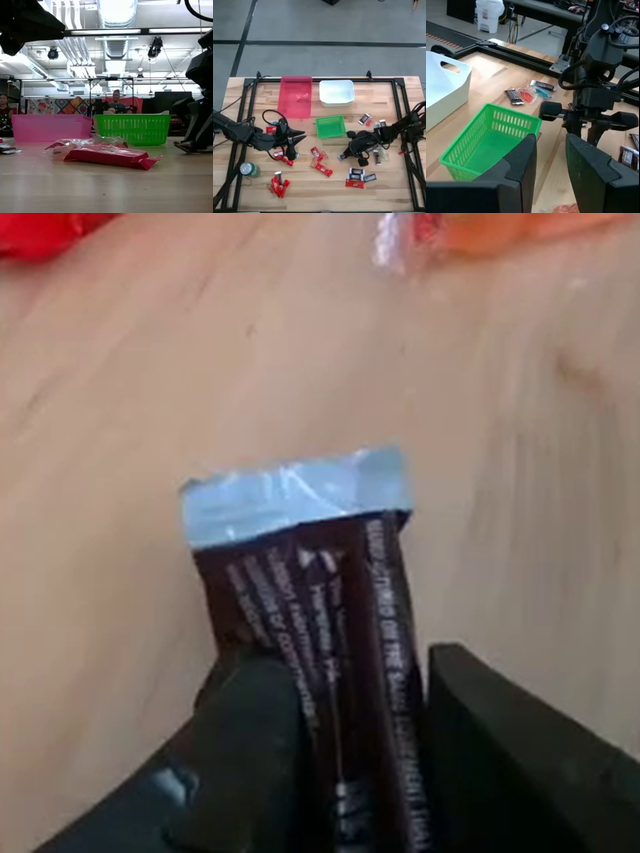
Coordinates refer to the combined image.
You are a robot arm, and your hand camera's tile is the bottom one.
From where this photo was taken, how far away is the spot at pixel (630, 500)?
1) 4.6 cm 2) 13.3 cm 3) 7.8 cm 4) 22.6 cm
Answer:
2)
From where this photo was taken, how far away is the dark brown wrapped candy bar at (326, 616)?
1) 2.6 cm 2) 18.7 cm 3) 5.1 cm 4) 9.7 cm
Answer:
4)
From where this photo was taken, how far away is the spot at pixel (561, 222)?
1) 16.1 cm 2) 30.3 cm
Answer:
1)
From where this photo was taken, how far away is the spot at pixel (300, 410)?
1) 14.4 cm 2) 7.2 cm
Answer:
1)
